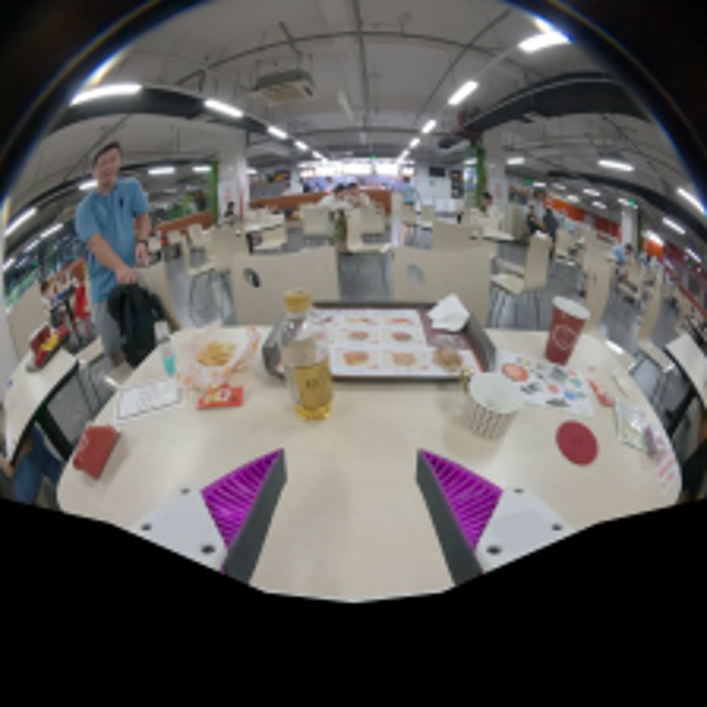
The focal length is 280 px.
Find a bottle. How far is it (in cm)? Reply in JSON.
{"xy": [304, 345], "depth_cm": 30.9}
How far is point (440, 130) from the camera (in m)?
5.028
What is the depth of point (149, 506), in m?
0.228
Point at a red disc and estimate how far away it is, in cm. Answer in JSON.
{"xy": [579, 443], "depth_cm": 29.2}
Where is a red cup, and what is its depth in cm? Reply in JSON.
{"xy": [569, 317], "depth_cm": 40.1}
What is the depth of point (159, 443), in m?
0.321
